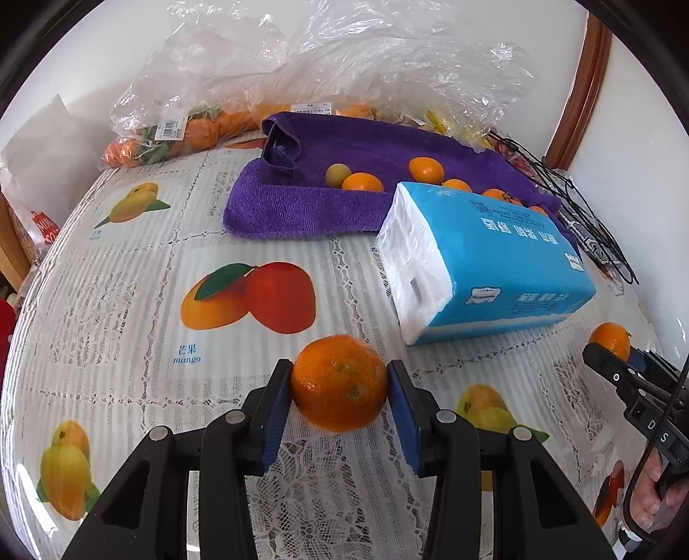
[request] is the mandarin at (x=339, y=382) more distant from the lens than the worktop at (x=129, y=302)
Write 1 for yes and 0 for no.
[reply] 0
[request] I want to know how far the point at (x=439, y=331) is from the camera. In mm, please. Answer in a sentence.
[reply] In this image, the depth of the point at (x=439, y=331) is roughly 135 millimeters.
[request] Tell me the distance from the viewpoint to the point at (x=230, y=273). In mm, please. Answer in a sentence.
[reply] The estimated depth of the point at (x=230, y=273) from the camera is 157 millimeters.
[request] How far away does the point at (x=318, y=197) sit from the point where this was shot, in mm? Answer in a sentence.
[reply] From the lens, the point at (x=318, y=197) is about 160 millimeters away.
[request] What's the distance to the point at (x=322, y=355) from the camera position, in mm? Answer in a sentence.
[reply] The point at (x=322, y=355) has a depth from the camera of 100 millimeters.
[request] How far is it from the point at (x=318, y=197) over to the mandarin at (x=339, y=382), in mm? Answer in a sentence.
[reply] The point at (x=318, y=197) and the mandarin at (x=339, y=382) sit about 117 millimeters from each other.
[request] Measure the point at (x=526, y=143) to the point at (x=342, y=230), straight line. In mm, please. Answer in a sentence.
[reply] As the crow flies, the point at (x=526, y=143) to the point at (x=342, y=230) is 658 millimeters.
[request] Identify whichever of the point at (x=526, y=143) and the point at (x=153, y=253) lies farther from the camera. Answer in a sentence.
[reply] Seen from the camera, of the point at (x=526, y=143) and the point at (x=153, y=253) the further one is the point at (x=526, y=143).
